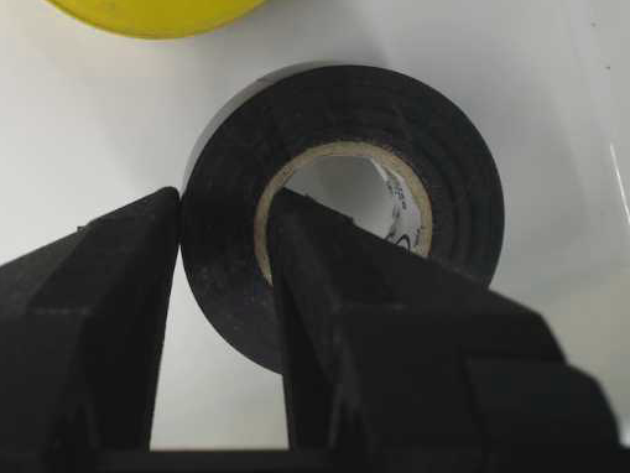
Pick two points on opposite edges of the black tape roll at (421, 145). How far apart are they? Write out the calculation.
Physical span ≈ 6.1 cm
Edge pixels: (183, 263), (480, 135)
Span in pixels = √((480 − 183)² + (263 − 135)²) = 323 px
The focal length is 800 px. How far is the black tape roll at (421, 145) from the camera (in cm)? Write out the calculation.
Distance = focal length × physical span ÷ span in pixels = 800 × 6.1 ÷ 323 = 15.1 cm
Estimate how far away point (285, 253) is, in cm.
13.4
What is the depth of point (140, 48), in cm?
18.9
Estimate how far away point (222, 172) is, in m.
0.15
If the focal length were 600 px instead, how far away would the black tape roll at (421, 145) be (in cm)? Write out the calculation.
Distance = focal length × physical span ÷ span in pixels = 600 × 6.1 ÷ 323 = 11.3 cm
